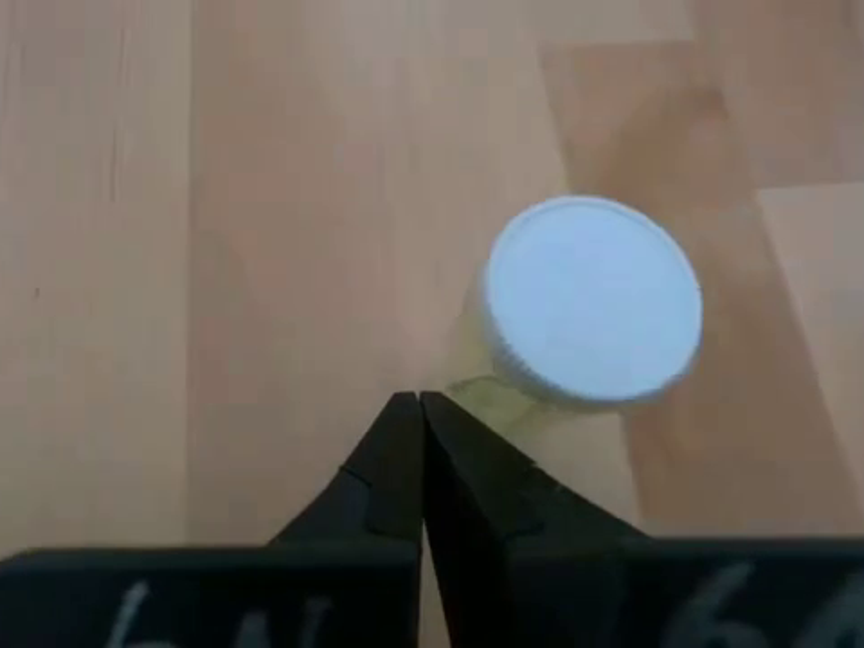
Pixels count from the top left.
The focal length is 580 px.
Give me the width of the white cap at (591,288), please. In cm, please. About 2.6 centimetres.
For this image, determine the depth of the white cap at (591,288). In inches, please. About 2.7 inches.
